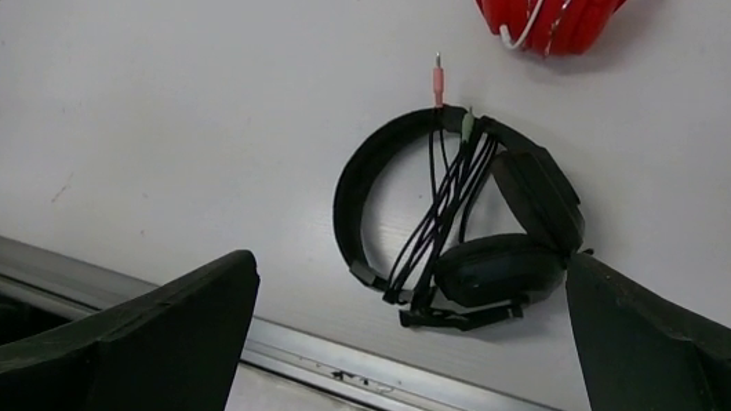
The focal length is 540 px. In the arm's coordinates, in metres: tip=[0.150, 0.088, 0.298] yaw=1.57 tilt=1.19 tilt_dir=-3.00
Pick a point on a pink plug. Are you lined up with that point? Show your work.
Pink plug: at (437, 71)
Where the gripper would land, going straight down: (551, 324)
Error right in the image: about -0.081 m
Error up in the image: about 0.216 m
Image right, in the arm's axes = (cos(yaw), sin(yaw)) = (cos(1.57), sin(1.57)) = (0.001, 1.000)
Image up, in the arm's axes = (-sin(yaw), cos(yaw)) = (-1.000, 0.001)
Move = error right * image right + error up * image up = -0.081 * (0.001, 1.000) + 0.216 * (-1.000, 0.001) = (-0.216, -0.081) m
New position = tip + move = (0.150, 0.088) + (-0.216, -0.081) = (-0.066, 0.007) m
Distance to move = sqrt((-0.216)^2 + (-0.081)^2) = 0.231 m
Lined up (within 0.02 m)? 0.231 >= 0.02, so no
